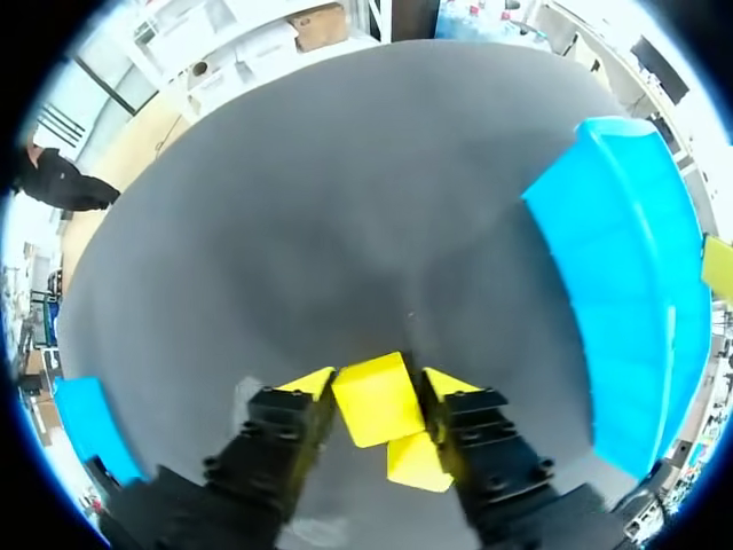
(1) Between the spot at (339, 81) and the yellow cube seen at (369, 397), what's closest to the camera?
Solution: yellow cube seen at (369, 397)
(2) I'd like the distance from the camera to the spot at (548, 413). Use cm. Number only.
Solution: 11.0
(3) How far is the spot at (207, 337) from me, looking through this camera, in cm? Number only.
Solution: 11.7
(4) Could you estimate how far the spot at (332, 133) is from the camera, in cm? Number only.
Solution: 13.2
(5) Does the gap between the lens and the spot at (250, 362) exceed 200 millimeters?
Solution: no
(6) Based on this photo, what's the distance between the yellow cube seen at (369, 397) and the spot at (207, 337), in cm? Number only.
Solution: 10.6
